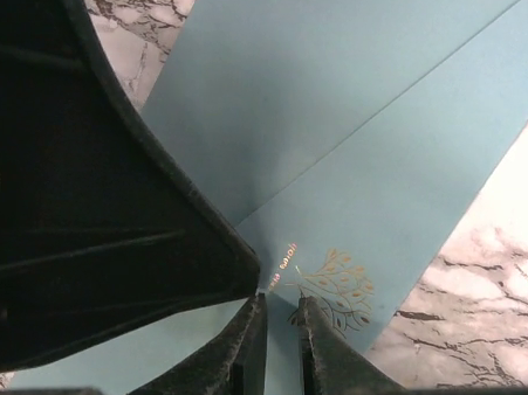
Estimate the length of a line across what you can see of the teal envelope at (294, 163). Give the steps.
Real size ≈ 11.0 cm
Edges: (163, 73), (432, 258)
Apparent size = √((432 − 163)² + (258 − 73)²) = 326 px
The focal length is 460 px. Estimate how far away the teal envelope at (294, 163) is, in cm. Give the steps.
Distance from the camera = focal length × real size / apparent size = 460 × 11.0 / 326 = 15.5 cm
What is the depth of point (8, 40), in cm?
7.5
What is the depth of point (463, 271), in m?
0.140
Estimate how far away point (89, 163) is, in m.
0.095
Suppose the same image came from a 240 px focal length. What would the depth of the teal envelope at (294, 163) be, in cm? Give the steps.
Distance from the camera = focal length × real size / apparent size = 240 × 11.0 / 326 = 8.1 cm
